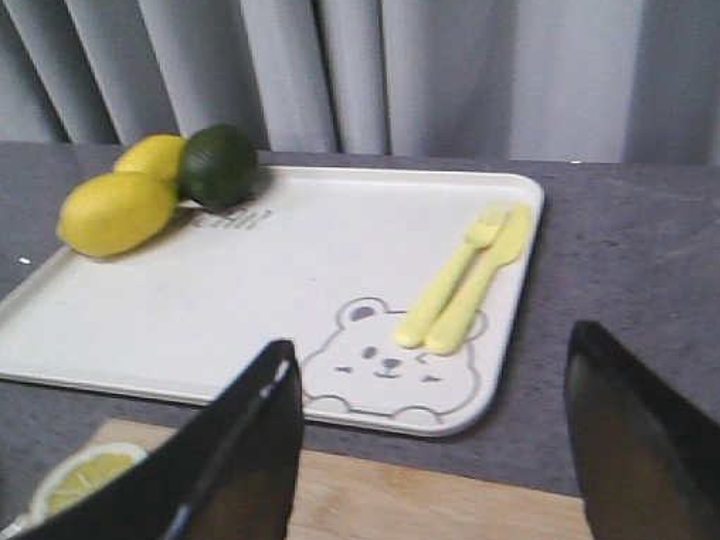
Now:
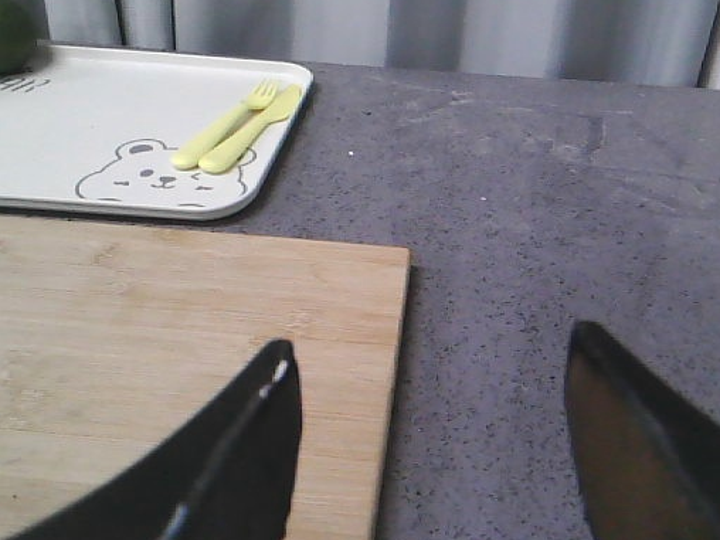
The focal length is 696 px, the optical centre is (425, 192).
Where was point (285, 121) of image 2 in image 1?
[516, 264]
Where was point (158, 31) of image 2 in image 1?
[373, 135]
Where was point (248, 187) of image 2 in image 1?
[482, 381]
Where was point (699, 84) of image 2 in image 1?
out of view
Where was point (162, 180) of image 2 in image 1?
[386, 365]
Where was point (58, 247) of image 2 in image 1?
hidden
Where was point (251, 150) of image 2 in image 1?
[481, 314]
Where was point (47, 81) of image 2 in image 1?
[268, 212]
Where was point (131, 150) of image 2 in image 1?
[352, 316]
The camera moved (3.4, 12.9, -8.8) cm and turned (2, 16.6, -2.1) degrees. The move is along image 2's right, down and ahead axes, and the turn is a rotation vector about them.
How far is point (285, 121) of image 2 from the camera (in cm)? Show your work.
Match in image 1: (516, 264)
Lens distortion: small
With the camera's turn undone = (516, 264) rotated by (-2, -16.6, 2.1) degrees = (310, 289)
Disparity in y = 289 - 121 = 168 px
Pixels from centre = 289 - 192 = 97 px
Depth = (focal length * move down - pixels from centre * move ahead) / disparity = (696 * 12.9 - 97 * (-8.8)) / 168 = (8978.4 - (-853.6)) / 168 = 9832 / 168 = 58.5 cm
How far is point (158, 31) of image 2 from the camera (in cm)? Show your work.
Match in image 1: (373, 135)
Lens distortion: small
With the camera's turn undone = (373, 135) rotated by (-2, -16.6, 2.1) degrees = (162, 151)
Disparity in y = 151 - 31 = 120 px
Pixels from centre = 151 - 192 = -41 px
Depth = (focal length * move down - pixels from centre * move ahead) / disparity = (696 * 12.9 - (-41) * (-8.8)) / 120 = (8978.4 - 360.8) / 120 = 8617.6 / 120 = 71.8 cm
